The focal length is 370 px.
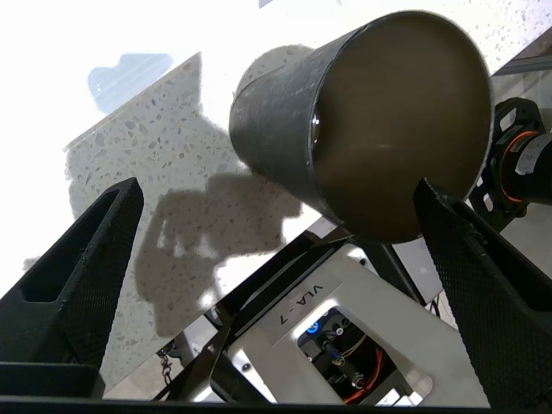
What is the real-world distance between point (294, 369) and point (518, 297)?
0.297 meters

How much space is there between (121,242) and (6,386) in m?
0.057

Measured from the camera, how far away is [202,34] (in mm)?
208

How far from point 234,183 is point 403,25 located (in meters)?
0.127

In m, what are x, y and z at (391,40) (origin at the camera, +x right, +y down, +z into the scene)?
(0.043, -0.063, 0.144)

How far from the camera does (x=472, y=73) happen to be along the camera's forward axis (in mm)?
139

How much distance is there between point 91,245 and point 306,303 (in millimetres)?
345

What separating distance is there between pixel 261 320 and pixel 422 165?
1.050ft

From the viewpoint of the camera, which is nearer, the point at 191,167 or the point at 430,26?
the point at 430,26

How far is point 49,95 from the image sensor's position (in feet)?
0.597

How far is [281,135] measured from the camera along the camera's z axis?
0.444 ft

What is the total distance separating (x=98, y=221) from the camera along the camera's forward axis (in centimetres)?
10.9

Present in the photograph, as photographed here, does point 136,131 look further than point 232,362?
No

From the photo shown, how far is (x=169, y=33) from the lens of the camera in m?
0.202

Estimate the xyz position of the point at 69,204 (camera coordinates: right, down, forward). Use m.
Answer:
(-0.110, -0.001, 0.191)

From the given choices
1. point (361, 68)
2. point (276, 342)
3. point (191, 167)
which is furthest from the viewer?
point (276, 342)

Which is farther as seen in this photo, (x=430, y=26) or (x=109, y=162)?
(x=109, y=162)

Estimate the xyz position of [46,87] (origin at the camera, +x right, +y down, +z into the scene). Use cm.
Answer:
(-11.6, -6.1, 18.1)

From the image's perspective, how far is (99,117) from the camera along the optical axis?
19.3cm

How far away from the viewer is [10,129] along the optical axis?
0.177m

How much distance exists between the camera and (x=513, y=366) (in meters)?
0.089

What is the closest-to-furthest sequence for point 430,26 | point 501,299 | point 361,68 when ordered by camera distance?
point 501,299, point 430,26, point 361,68

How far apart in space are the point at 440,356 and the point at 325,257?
19.6 centimetres
